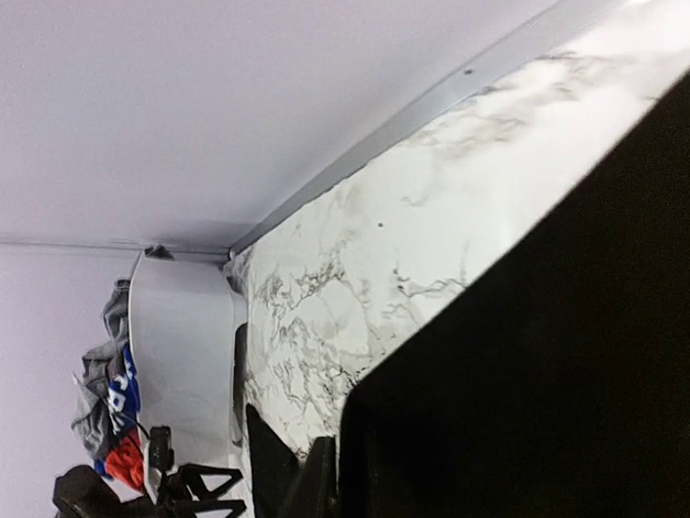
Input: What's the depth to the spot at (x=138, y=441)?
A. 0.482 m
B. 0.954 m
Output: A.
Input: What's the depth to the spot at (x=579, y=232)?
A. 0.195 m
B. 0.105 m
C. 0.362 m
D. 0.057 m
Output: B.
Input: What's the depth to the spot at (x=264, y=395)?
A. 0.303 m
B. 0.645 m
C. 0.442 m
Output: C.
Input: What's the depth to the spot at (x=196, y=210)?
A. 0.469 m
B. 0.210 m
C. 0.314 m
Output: A.
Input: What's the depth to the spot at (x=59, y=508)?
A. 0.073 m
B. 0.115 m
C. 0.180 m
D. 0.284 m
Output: D.
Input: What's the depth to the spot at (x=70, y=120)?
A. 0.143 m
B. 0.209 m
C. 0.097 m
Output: B.
